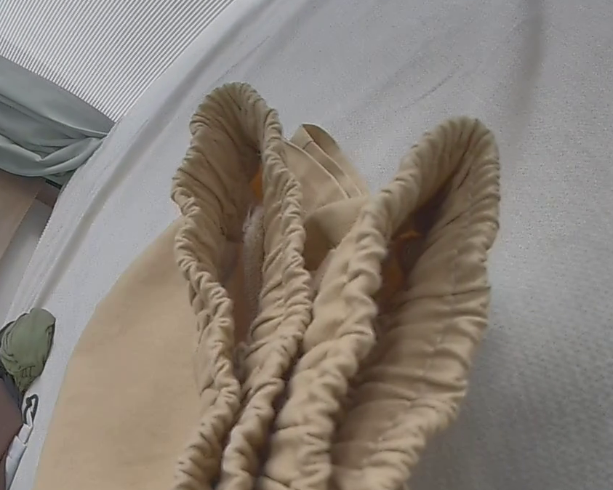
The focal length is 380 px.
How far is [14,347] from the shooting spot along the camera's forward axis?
15.00 inches

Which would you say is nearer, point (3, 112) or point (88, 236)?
point (88, 236)

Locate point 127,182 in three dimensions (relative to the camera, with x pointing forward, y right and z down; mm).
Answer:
(497, -245, -95)

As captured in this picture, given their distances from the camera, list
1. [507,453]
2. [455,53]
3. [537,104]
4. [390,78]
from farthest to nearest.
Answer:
[390,78] → [455,53] → [537,104] → [507,453]

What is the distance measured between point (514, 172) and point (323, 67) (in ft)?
0.610

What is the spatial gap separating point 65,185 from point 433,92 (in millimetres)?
1333

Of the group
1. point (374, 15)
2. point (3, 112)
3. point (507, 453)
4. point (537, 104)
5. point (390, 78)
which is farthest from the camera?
point (3, 112)

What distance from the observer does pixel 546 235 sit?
0.106 meters

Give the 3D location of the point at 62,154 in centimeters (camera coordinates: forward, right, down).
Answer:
(111.0, -78.7, -33.9)

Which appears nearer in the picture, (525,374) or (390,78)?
(525,374)

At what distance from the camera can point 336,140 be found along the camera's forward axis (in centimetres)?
20.4

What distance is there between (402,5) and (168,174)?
263mm

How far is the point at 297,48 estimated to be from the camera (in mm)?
335

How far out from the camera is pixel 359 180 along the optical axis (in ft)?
0.546

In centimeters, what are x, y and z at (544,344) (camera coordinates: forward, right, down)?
(9.0, 6.3, 2.3)

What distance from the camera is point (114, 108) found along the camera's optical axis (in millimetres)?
1212

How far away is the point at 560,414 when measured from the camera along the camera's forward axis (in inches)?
3.06

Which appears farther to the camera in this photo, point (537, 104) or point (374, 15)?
point (374, 15)

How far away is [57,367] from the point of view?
1.099ft

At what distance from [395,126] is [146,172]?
0.363 m

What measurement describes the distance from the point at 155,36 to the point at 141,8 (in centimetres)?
9.8

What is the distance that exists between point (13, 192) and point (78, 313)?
1.054m

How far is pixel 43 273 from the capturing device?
2.178 feet
